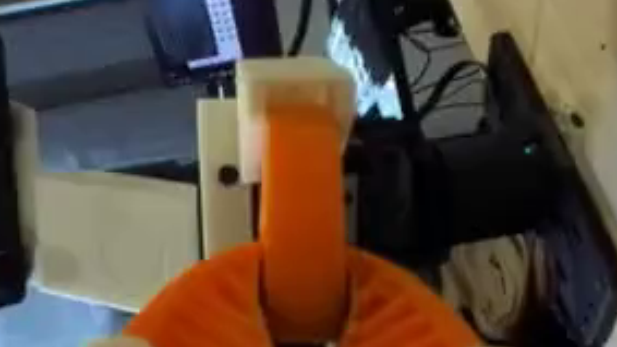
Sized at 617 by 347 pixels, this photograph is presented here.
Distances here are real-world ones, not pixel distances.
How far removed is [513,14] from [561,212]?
0.442ft

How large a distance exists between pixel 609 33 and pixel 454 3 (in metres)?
0.268

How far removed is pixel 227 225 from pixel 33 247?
0.405 feet

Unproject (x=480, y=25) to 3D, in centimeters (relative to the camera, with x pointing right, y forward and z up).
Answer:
(12.1, 57.4, 10.4)

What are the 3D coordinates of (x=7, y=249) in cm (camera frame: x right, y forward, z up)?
(-13.2, 34.6, -3.4)

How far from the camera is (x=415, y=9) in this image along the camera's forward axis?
1.011 meters

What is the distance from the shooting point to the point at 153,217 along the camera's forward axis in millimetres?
328

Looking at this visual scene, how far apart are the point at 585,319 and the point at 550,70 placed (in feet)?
0.462

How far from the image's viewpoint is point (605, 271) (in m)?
0.403

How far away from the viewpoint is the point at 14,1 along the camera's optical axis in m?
3.369

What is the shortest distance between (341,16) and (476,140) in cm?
54.7

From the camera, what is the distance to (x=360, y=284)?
0.173 metres

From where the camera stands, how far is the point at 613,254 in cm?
40.5

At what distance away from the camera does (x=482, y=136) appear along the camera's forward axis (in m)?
0.475

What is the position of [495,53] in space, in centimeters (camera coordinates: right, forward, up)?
(12.1, 52.7, 7.7)

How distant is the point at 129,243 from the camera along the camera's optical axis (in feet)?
1.093

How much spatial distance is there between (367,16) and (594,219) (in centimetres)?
47.3

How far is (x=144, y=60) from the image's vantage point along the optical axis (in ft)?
10.745
